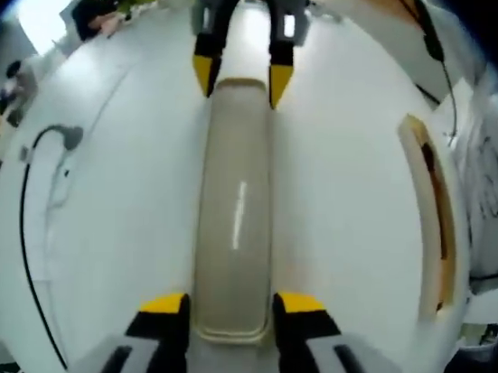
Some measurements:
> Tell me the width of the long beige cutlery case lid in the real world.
4.9 cm
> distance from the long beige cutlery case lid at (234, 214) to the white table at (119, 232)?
10.1 cm
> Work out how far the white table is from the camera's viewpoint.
14.2 cm
